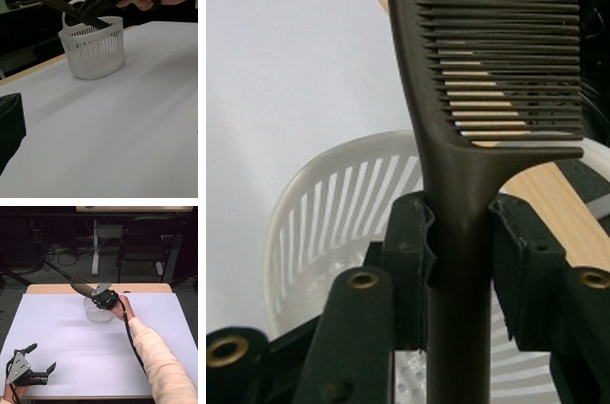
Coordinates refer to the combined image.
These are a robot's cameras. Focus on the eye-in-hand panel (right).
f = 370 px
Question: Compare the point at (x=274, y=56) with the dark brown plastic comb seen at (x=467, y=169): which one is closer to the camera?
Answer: The dark brown plastic comb seen at (x=467, y=169).

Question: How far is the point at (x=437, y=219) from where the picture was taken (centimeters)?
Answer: 9.0 centimeters.

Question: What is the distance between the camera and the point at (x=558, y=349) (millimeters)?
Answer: 69 millimeters.

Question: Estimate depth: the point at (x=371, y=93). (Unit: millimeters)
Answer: 285 millimeters.

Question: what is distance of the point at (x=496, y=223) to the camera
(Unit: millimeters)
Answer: 87 millimeters.

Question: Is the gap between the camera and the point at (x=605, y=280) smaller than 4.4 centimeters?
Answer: No.

